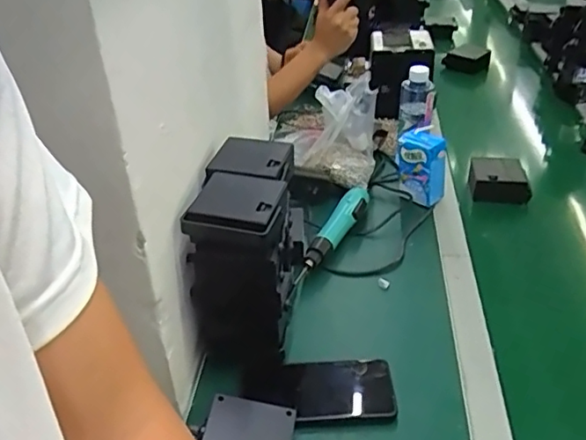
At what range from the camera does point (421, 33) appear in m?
1.237

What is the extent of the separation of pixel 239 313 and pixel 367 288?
20.5cm

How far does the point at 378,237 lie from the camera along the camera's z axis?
89.2 centimetres

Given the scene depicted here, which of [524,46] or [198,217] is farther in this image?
[524,46]

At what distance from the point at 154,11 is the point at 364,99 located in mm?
521

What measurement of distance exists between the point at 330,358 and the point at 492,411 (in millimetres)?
187

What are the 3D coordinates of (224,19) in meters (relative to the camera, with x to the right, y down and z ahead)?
(-0.090, -0.265, 0.770)

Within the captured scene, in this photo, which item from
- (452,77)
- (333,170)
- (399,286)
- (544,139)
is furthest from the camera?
(452,77)

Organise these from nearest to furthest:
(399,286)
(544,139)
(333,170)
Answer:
(399,286)
(333,170)
(544,139)

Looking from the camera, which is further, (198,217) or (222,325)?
(222,325)

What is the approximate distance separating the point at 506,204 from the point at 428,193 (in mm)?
167

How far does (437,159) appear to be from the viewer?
0.924 m

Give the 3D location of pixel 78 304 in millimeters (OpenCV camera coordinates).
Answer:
(-106, 41, 287)

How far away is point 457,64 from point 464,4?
103.5cm

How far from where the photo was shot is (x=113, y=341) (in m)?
0.312

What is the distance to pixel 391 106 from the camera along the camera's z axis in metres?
1.234

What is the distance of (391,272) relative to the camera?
0.827 meters

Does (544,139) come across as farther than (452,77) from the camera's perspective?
No

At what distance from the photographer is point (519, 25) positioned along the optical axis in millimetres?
1824

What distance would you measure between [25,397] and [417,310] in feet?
1.902

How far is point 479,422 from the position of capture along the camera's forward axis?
62.4 cm

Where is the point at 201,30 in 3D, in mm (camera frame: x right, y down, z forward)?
(-104, -216, 663)

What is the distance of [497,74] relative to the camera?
6.637 ft
